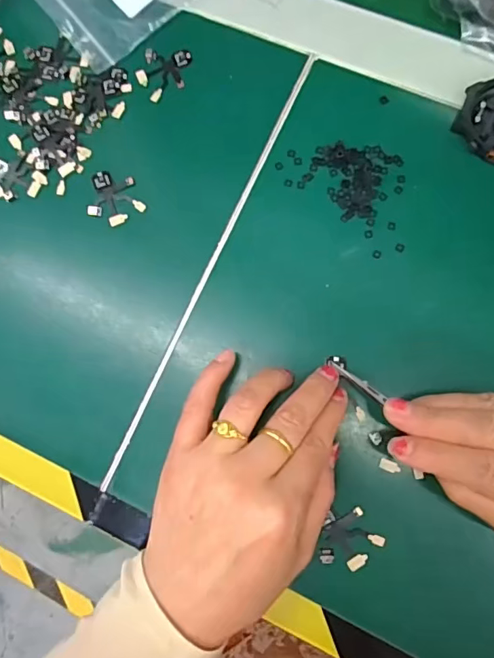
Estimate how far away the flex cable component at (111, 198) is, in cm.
28.8
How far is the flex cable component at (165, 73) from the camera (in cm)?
29.8
